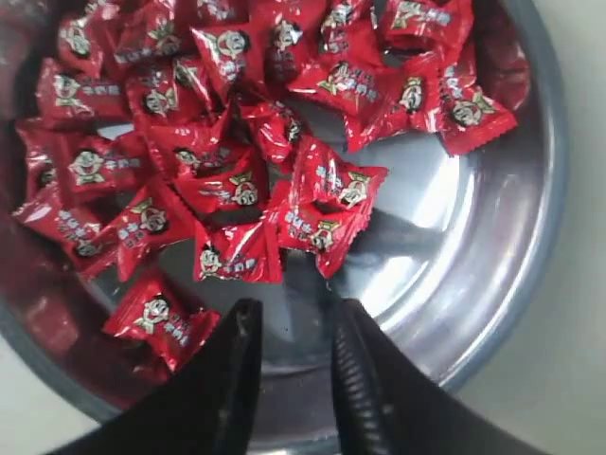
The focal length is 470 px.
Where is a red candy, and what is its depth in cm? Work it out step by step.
Pixel: (240, 251)
Endpoints: (195, 251), (277, 251)
Apparent span = 277 − 195 = 82 px
Physical span ≈ 3.6 cm
Depth = focal length × physical span / apparent span = 470 × 3.6 / 82 = 20.6 cm
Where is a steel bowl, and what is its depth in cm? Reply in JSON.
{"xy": [447, 264], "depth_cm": 19.9}
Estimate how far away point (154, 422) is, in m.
0.07
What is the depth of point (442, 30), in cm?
17.2
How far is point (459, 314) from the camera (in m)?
0.18
